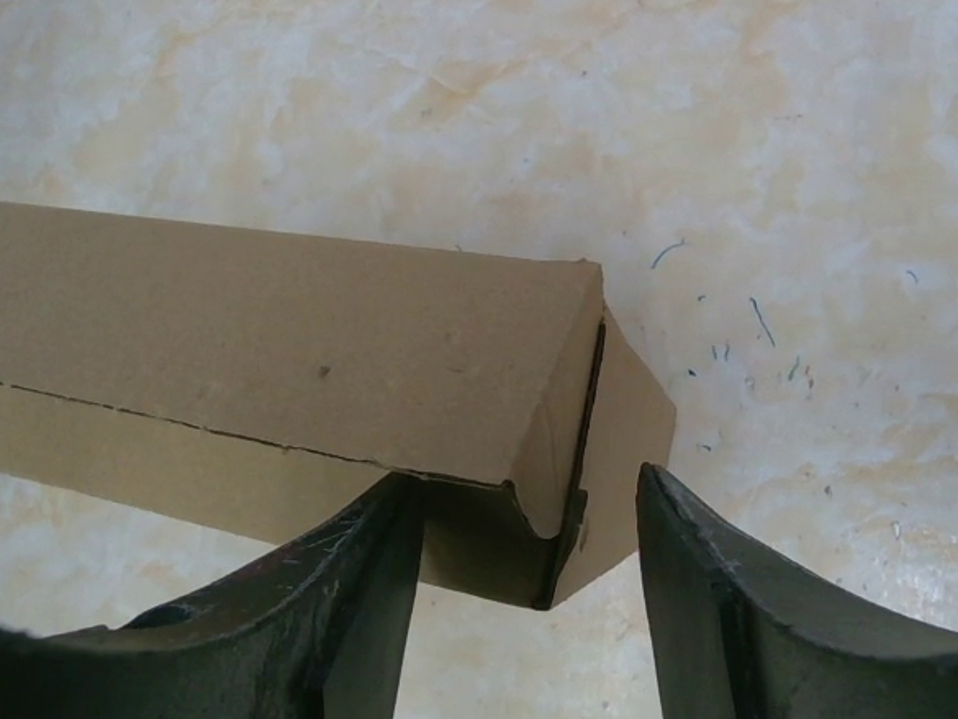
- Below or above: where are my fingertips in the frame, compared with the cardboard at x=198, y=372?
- below
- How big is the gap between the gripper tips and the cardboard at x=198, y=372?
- roughly 2.7 in
